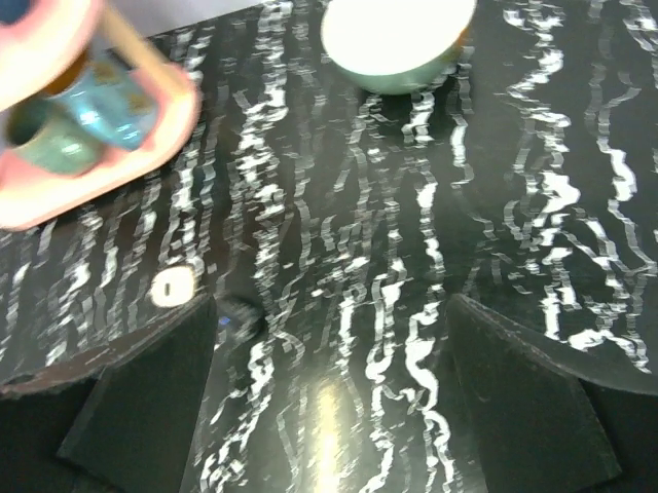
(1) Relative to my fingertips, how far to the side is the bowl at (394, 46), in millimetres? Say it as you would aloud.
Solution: Right by seventy-one millimetres
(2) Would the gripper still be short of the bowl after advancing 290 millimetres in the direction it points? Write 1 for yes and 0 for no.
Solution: 1
